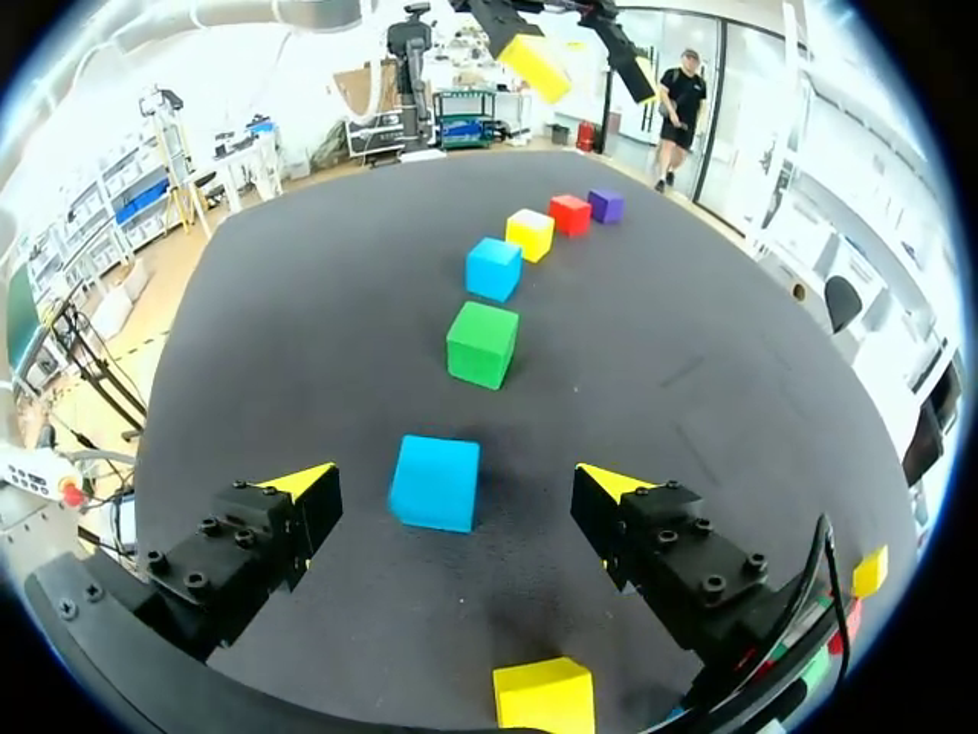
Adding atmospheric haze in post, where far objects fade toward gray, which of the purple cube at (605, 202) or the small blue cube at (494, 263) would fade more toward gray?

The purple cube.

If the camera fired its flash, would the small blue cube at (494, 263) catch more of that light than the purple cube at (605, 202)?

Yes.

